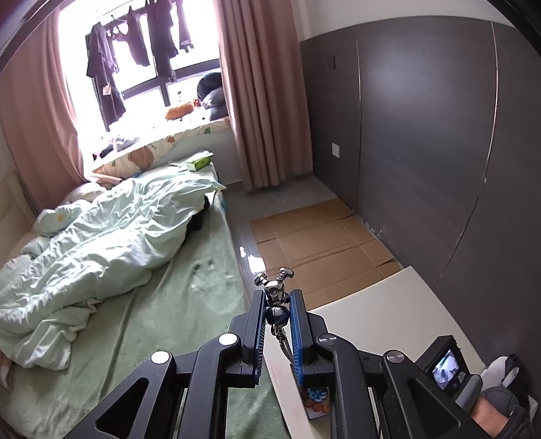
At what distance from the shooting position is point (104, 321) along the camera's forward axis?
1.593 ft

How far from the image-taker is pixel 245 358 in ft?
0.243

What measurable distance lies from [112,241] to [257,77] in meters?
1.286

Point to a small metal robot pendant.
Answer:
(276, 293)

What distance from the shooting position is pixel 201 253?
0.673 meters

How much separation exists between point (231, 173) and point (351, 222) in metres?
1.002

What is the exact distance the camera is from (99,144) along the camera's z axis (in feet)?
5.643

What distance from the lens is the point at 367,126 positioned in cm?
99.5

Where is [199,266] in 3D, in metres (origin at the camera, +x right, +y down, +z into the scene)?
(-0.213, 0.139, 0.631)

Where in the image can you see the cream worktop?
(382, 313)

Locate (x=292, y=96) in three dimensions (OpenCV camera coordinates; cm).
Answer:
(15.1, -89.3, 142.8)

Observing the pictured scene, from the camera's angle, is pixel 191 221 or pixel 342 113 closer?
pixel 191 221

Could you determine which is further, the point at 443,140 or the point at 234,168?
the point at 234,168

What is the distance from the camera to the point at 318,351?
0.076 meters

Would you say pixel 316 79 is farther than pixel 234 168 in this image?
No

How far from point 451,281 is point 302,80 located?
62.35 inches

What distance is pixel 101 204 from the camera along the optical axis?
90.5 cm

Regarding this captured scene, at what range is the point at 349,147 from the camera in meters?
1.228

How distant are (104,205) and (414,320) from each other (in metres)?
1.325

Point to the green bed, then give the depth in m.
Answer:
[188, 295], 0.548 m
